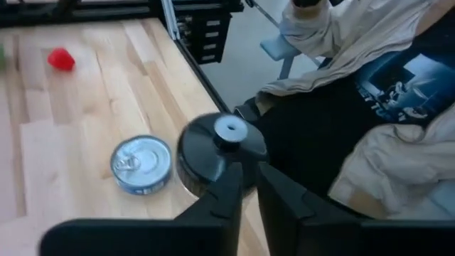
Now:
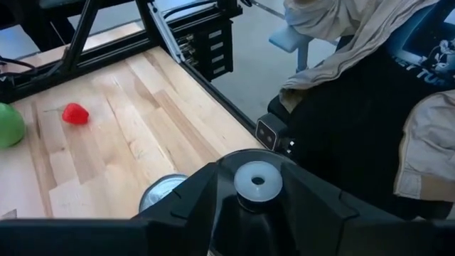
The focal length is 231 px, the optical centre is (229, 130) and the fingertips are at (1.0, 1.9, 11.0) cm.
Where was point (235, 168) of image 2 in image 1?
[215, 118]
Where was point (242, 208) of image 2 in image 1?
[217, 146]
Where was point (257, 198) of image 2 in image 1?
[228, 137]
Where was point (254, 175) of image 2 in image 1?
[229, 124]
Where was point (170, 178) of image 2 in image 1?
[144, 138]
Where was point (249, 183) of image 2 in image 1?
[225, 127]
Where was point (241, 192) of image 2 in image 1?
[218, 132]
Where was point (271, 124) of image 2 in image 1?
[245, 116]
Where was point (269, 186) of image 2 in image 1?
[238, 132]
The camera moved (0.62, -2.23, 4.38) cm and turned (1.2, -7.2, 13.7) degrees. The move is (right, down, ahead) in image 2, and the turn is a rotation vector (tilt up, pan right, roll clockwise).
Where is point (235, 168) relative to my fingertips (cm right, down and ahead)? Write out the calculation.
Same point in image 1: (215, 118)
Lens distortion: small
With the camera's turn undone = (215, 118) rotated by (-1.2, 7.2, -13.7) degrees = (242, 123)
Shift in y = 123 − 168 = -45 px
Pixels from centre = 123 − 130 = -7 px
Depth = (focal length × move down − pixels from centre × move ahead) ÷ shift = (231 × (-2.23) − (-7) × 4.38) ÷ (-45) = (-515.13 − (-30.66)) ÷ (-45) = -484.47 ÷ (-45) = 10.8 cm
Right of the camera = (x − centre x) × depth ÷ focal length = (235 − 229) × 10.8 ÷ 231 = 0.3 cm
Down from the camera = (y − centre y) × depth ÷ focal length = (168 − 130) × 10.8 ÷ 231 = 1.8 cm
From the fingertips = (right, down, depth) − fingertips = (0.3, 1.8, 10.8) − (1.0, 1.9, 11.0) = (-0.7, -0.1, -0.2) cm
Would the fingertips close on that exact spot? yes
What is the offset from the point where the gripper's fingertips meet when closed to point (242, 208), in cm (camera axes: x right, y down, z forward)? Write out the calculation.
Same point in image 1: (217, 146)
Lens distortion: small
With the camera's turn undone = (217, 146) rotated by (-1.2, 7.2, -13.7) degrees = (251, 150)
Shift in y = 150 − 208 = -58 px
Pixels from centre = 150 − 130 = 20 px
Depth = (focal length × move down − pixels from centre × move ahead) ÷ shift = (231 × (-2.23) − 20 × 4.38) ÷ (-58) = (-515.13 − 87.6) ÷ (-58) = -602.73 ÷ (-58) = 10.4 cm
Right of the camera = (x − centre x) × depth ÷ focal length = (242 − 229) × 10.4 ÷ 231 = 0.6 cm
Down from the camera = (y − centre y) × depth ÷ focal length = (208 − 130) × 10.4 ÷ 231 = 3.5 cm
From the fingertips = (right, down, depth) − fingertips = (0.6, 3.5, 10.4) − (1.0, 1.9, 11.0) = (-0.4, 1.6, -0.6) cm
Would the fingertips close on that exact spot? maybe
